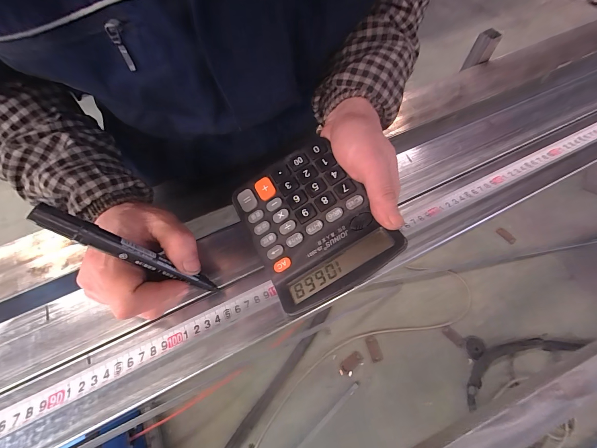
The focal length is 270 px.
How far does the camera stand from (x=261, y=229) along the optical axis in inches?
10.40

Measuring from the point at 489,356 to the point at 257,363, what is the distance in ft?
2.856

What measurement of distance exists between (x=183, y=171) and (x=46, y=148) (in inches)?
5.27

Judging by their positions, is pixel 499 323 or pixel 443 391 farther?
pixel 499 323

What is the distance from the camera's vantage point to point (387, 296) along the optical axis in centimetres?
116.5

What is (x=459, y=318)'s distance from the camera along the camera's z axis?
109.9cm

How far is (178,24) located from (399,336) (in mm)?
1182

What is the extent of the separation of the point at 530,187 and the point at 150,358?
0.456 meters

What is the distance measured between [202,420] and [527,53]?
1.355 meters

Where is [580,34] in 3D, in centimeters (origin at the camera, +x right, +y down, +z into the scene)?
(57.3, -38.4, 55.4)

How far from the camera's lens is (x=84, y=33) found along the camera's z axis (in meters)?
0.169

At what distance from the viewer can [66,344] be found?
0.245 m

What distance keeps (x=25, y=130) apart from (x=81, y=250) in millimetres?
154

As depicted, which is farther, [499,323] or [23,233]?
[23,233]

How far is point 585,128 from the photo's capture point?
0.371 metres

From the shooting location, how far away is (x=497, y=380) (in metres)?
1.029

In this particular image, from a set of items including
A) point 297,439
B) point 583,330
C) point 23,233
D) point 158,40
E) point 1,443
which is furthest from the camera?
point 23,233

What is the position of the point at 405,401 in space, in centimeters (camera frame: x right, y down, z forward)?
(38.3, 63.3, 97.3)

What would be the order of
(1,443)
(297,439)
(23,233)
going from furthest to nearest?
(23,233) > (297,439) > (1,443)

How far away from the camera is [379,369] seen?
1030 mm

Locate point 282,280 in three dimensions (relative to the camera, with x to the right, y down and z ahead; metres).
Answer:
(-0.014, 0.051, 0.245)

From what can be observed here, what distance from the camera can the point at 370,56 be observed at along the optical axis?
0.249 meters

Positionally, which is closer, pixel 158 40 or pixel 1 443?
pixel 158 40
